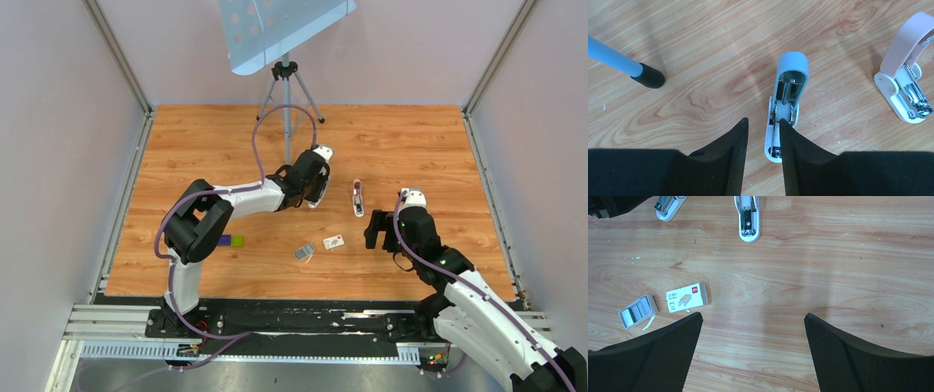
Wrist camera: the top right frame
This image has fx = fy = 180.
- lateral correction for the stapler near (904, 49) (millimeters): 101 right
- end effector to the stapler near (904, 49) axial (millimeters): 28
